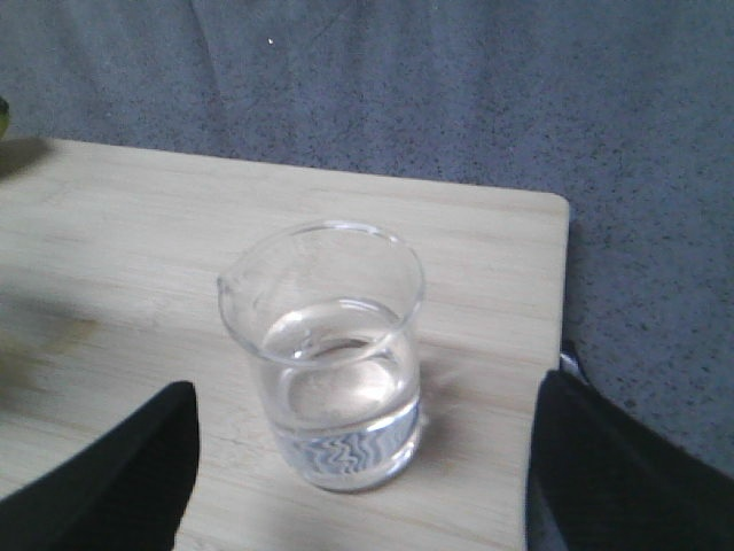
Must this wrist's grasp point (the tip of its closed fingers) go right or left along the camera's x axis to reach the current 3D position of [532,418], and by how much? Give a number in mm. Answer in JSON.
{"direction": "right", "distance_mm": 30}

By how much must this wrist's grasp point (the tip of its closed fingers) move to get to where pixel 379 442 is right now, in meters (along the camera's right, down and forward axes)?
(0.001, 0.020, 0.045)

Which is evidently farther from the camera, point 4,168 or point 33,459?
point 4,168

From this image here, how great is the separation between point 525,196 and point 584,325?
6.7 centimetres

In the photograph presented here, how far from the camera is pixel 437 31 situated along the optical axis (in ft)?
1.516

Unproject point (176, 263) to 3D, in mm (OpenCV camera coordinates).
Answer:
(-82, 0, 235)

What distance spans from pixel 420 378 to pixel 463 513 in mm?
46

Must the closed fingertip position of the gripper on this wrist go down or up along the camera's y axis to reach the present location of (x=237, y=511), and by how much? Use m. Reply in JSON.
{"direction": "down", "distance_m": 0.035}

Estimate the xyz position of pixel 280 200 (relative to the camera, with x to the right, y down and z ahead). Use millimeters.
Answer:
(-43, -30, 267)

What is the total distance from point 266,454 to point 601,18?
44.6cm

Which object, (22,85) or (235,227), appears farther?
(22,85)

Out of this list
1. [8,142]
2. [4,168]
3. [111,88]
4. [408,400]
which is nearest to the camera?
[408,400]

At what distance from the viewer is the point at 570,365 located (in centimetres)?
18.8

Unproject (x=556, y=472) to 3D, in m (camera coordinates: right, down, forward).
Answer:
(0.032, 0.036, 0.098)

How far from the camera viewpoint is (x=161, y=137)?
35.4 centimetres

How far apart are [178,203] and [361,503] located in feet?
0.568

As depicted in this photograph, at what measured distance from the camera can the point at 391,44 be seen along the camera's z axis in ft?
1.465

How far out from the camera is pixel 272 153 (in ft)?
1.090

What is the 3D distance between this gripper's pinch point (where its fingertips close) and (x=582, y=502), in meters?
0.043

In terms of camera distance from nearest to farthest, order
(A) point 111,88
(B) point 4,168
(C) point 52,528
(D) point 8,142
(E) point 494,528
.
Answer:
1. (C) point 52,528
2. (E) point 494,528
3. (B) point 4,168
4. (D) point 8,142
5. (A) point 111,88

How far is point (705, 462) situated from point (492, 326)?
75 mm

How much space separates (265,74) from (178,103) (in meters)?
0.069

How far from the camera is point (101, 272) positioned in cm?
23.3

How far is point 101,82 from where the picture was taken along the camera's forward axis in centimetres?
42.3

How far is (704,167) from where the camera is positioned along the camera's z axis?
0.297m

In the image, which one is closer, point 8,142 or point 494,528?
point 494,528

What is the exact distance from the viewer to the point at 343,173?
0.281 metres
